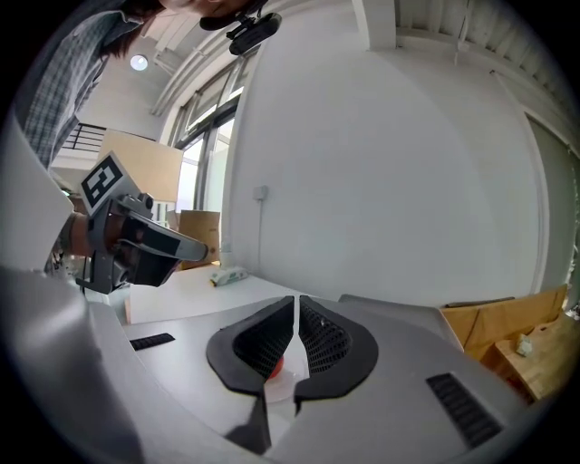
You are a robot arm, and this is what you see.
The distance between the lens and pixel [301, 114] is 69 cm.
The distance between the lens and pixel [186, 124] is 224 cm.
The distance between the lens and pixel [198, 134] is 173 cm.
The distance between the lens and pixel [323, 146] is 65 cm.
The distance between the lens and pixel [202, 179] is 157 cm.
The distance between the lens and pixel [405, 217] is 51 cm.
